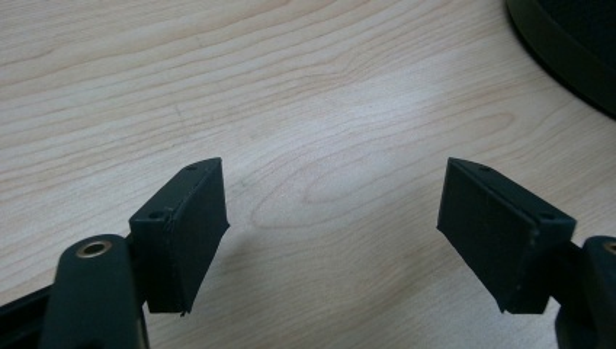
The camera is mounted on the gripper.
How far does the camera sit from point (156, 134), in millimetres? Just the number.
133

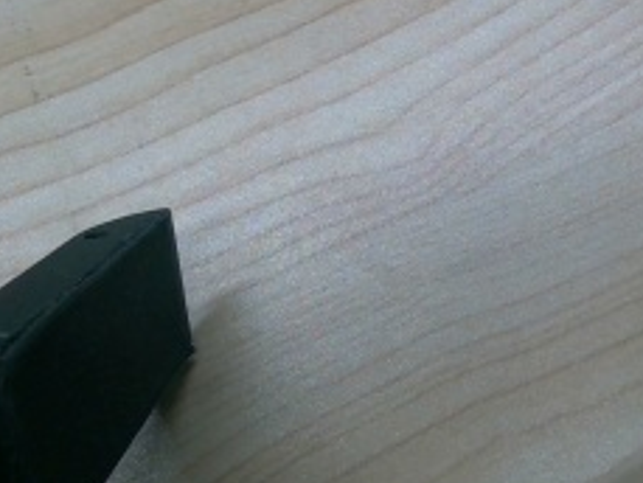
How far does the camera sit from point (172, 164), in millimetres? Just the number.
115

